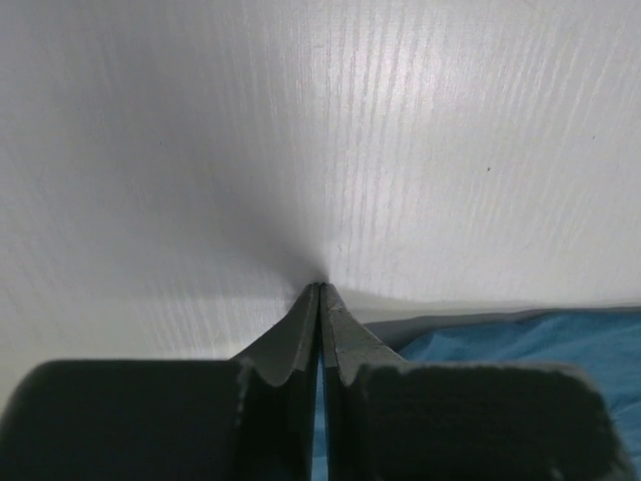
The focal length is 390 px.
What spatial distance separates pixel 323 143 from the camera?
0.12 meters

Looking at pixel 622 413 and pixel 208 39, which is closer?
pixel 208 39

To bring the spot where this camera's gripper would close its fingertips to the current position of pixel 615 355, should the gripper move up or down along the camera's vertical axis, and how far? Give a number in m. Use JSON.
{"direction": "down", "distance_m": 0.041}

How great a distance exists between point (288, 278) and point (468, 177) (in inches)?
2.87

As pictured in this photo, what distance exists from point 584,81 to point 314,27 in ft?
0.29

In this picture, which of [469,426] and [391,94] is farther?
[391,94]

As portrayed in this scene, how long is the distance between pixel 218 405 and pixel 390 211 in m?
0.11

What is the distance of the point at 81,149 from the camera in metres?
0.11

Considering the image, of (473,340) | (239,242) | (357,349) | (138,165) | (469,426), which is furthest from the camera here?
(473,340)

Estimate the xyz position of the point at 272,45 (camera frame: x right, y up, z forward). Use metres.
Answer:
(-0.012, 0.053, 0.102)

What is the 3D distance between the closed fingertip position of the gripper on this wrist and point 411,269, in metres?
0.04

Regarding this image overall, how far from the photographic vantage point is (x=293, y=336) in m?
0.09

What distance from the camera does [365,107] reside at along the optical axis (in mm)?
115

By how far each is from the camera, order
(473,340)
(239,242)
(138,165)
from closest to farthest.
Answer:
(138,165)
(239,242)
(473,340)

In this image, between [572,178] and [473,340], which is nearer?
[572,178]

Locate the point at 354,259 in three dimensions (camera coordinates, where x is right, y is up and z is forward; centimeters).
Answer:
(1.3, -0.4, 14.6)

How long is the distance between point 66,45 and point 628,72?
0.16 m

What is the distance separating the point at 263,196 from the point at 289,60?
0.04 metres

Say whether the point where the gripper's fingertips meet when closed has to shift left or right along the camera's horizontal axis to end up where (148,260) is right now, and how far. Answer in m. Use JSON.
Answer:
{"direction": "left", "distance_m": 0.055}

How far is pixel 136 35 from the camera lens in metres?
0.10

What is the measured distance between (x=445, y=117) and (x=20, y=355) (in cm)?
17.0

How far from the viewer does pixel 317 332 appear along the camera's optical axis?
4.11 inches

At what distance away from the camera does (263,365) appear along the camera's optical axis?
0.243 feet

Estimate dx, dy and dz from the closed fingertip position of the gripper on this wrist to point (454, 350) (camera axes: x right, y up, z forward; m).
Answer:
(0.064, -0.030, 0.030)

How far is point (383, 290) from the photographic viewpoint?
157mm

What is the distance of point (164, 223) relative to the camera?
12.4cm

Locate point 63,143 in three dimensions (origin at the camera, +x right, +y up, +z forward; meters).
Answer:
(-0.069, 0.028, 0.106)
